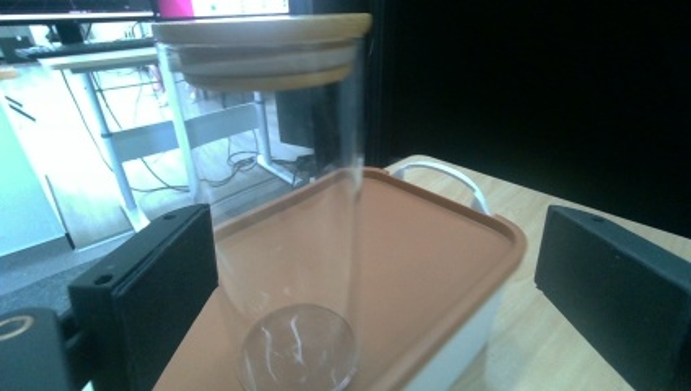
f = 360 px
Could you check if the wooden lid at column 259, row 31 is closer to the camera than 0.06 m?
no
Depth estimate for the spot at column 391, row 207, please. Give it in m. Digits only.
0.30
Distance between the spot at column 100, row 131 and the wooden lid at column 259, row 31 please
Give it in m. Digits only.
1.73
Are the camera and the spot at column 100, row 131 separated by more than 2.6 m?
no
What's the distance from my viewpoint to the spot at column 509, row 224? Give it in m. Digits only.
0.26
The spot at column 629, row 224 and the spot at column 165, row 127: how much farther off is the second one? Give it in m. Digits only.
1.25
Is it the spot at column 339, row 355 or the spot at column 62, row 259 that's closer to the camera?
spot at column 339, row 355
